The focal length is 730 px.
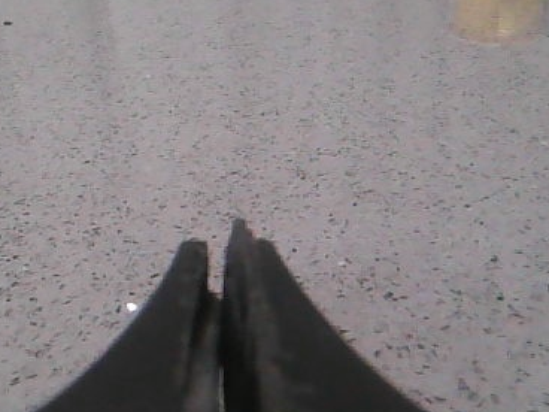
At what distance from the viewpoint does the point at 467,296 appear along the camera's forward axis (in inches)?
9.32

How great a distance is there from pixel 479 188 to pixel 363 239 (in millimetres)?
58

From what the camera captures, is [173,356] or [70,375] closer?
[173,356]

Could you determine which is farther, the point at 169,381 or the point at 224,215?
the point at 224,215

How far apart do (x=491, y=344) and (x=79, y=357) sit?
11.9 cm

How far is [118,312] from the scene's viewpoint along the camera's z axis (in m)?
0.23

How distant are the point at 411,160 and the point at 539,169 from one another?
0.163 ft

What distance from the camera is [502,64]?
1.317 feet

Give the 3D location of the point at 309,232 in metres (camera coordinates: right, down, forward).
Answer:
(0.013, 0.009, 0.269)

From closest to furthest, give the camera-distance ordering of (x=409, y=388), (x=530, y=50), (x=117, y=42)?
(x=409, y=388) < (x=530, y=50) < (x=117, y=42)

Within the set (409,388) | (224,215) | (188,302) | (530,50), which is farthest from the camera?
(530,50)

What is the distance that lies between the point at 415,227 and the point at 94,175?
0.14 m

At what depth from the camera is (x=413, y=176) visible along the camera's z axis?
301 mm

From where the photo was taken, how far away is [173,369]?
0.262ft

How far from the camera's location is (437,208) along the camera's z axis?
280mm

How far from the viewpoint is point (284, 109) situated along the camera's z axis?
362mm

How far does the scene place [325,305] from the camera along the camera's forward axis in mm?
234

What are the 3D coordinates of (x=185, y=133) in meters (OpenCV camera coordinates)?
(-0.042, -0.034, 0.342)

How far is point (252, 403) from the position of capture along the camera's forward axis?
0.280 ft

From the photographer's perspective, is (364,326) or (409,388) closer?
(409,388)

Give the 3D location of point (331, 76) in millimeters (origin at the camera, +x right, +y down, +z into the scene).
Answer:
(32, -70, 397)

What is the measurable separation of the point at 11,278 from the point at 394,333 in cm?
12.9
